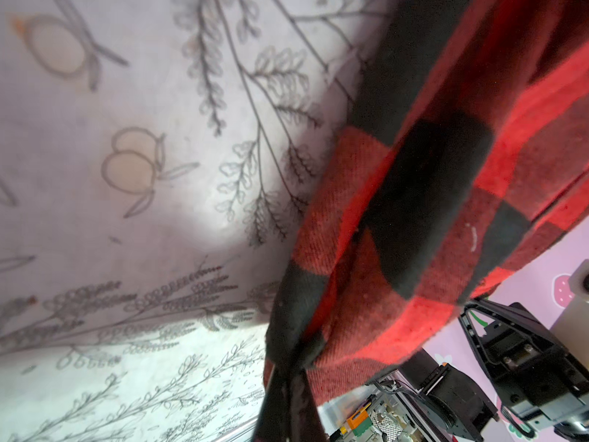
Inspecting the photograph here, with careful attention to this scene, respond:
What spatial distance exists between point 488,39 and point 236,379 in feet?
0.541

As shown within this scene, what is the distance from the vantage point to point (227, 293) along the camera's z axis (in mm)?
90

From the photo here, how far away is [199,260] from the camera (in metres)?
0.074

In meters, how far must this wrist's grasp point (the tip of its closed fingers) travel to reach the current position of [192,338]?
0.039

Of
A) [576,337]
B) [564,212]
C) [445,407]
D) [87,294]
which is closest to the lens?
[87,294]

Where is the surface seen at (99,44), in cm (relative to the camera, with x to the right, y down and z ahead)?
(-3.0, -2.5, 3.9)

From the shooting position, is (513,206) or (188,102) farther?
(513,206)

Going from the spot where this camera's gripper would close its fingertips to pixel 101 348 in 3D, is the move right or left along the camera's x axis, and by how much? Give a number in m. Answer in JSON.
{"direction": "left", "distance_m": 0.054}

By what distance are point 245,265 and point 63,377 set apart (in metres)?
0.059

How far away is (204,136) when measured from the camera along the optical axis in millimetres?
55

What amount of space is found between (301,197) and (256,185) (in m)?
0.019

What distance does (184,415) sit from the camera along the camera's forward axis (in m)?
0.124

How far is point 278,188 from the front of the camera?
0.076 metres

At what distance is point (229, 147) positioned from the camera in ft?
0.196

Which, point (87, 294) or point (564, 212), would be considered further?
point (564, 212)

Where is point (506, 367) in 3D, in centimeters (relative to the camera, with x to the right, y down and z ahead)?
(19.0, 12.3, 22.0)

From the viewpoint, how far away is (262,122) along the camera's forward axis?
61 millimetres

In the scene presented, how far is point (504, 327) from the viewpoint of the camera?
9.48 inches

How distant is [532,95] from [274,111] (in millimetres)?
63

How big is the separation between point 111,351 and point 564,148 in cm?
15.1

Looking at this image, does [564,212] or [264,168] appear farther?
[564,212]

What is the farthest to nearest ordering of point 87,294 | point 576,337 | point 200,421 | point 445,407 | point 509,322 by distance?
1. point 445,407
2. point 509,322
3. point 576,337
4. point 200,421
5. point 87,294

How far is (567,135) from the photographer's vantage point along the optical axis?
0.077 meters

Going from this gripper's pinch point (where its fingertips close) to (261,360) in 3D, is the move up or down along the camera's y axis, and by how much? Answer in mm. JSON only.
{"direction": "down", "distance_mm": 23}

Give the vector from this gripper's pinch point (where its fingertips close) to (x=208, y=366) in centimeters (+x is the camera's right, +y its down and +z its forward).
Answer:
(-3.7, 0.9, 1.9)

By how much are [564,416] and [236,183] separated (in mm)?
301

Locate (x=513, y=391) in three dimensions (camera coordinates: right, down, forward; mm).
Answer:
(192, 139, 214)
